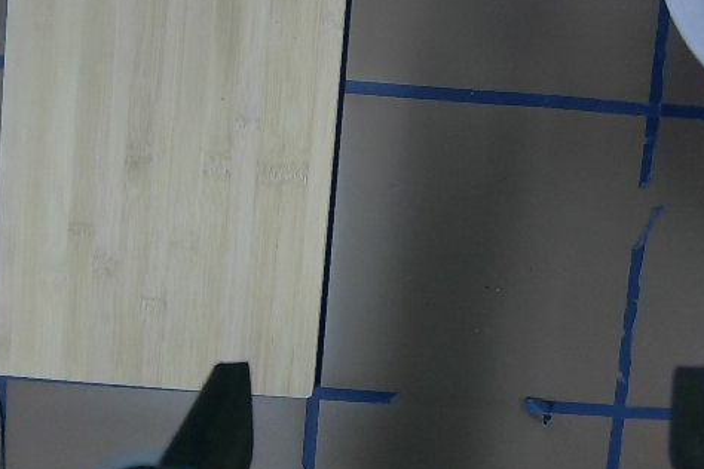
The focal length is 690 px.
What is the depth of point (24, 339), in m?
0.52
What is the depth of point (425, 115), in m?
0.52
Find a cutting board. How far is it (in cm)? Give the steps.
Pixel: (174, 70)
Edges: (0, 148), (332, 174)
Apparent size = √((332 − 0)² + (174 − 148)²) = 333 px
Physical size ≈ 24.5 cm
Depth = focal length × physical size ÷ apparent size = 690 × 24.5 ÷ 333 = 50.8 cm
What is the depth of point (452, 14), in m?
0.51
